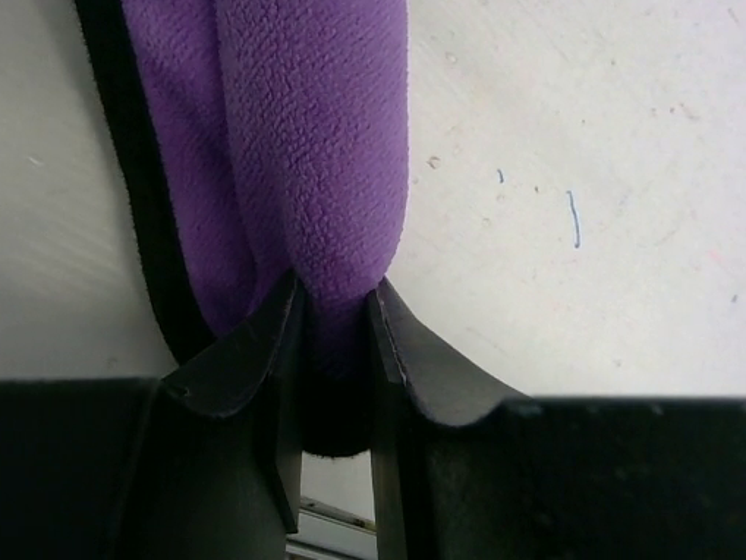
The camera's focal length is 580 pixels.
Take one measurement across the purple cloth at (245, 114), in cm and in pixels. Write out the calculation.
Physical span: about 5.9 cm
Opposite edges: (152, 120), (406, 104)
Span in pixels = sqrt((406 - 152)^2 + (120 - 104)^2) = 255 px
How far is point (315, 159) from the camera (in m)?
0.12
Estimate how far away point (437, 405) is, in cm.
6.8
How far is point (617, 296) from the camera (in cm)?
24.8
